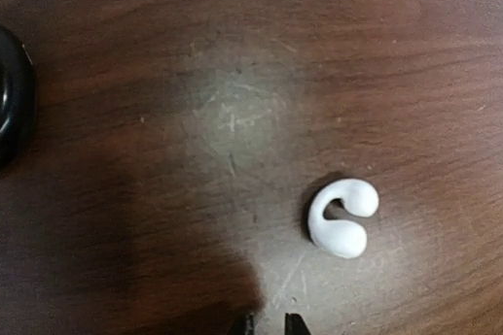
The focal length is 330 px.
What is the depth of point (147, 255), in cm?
9.6
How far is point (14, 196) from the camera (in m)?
0.08
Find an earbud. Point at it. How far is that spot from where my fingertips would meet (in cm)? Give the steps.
Where the fingertips would meet: pixel (269, 327), depth ≈ 9.3 cm
Earbud: pixel (342, 238), depth ≈ 10.4 cm
Ahead = object depth − fingertip depth = 10.4 − 9.3 = 1.1 cm
Right of the fingertips ≈ 2.4 cm
Down from the fingertips ≈ -2.7 cm
Distance = √(ahead² + right² + down²) = √(1.1² + 2.4² + (-2.7)²) = 3.8 cm
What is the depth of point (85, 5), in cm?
9.0
